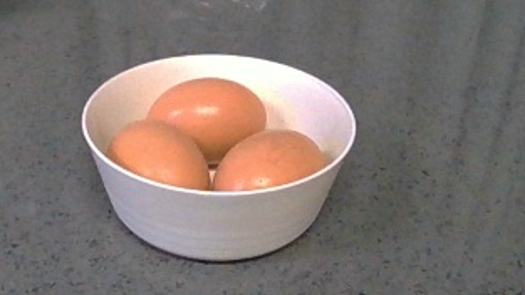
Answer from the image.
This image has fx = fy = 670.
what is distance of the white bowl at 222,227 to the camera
25.4 cm
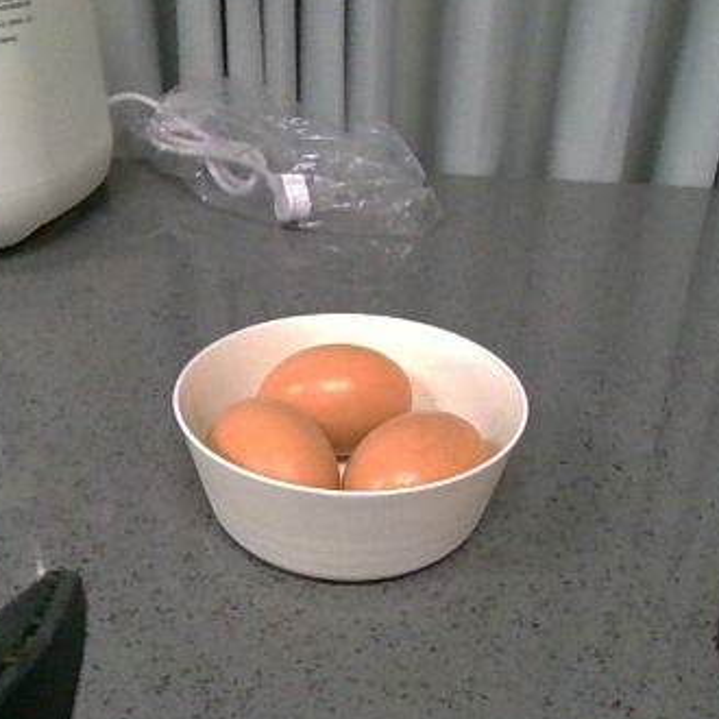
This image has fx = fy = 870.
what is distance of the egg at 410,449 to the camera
26.5 cm
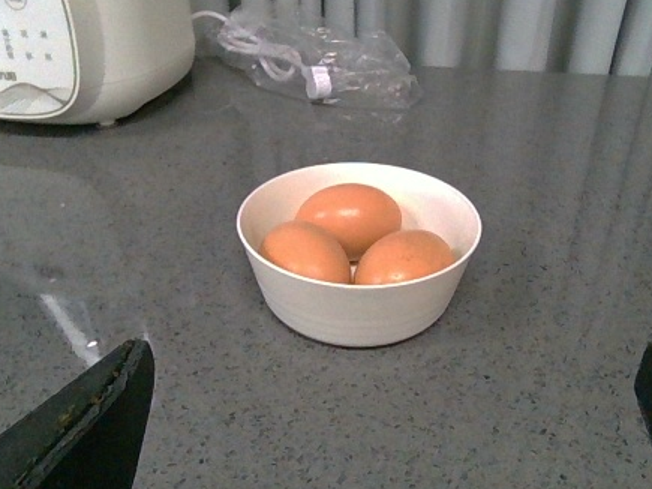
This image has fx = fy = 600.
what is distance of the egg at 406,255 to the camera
26.5 cm
